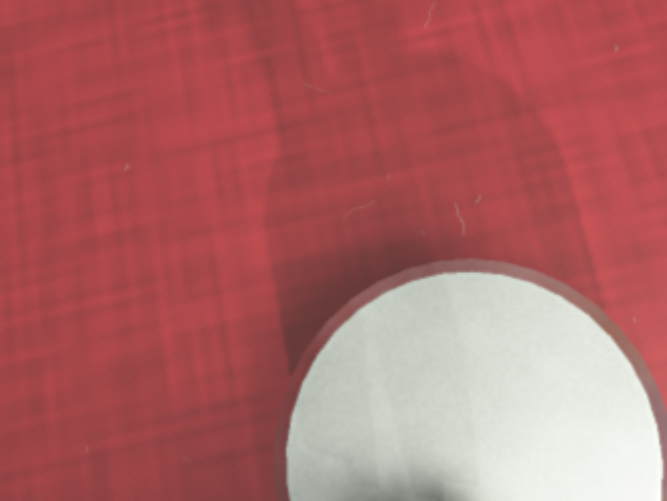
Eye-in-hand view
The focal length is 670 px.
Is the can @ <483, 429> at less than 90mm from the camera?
no
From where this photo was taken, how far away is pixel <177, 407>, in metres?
The depth is 0.186m.
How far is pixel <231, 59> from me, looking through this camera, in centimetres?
The depth is 21.1cm.
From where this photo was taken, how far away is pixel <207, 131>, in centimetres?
20.6cm.
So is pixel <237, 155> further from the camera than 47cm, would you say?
no
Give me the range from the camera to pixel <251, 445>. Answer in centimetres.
I'd say 18.0cm.
